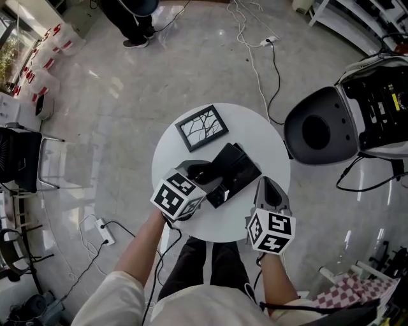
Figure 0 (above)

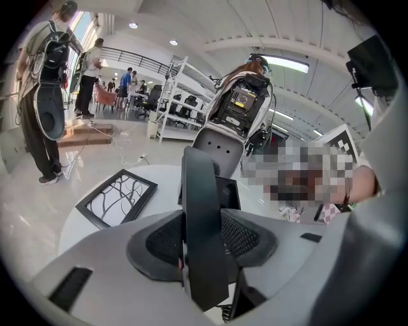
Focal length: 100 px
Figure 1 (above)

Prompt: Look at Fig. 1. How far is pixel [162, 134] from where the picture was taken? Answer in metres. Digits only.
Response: 2.10

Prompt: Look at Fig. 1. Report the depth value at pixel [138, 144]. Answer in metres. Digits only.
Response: 1.68

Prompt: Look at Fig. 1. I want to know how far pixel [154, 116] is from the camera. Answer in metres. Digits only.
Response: 2.08

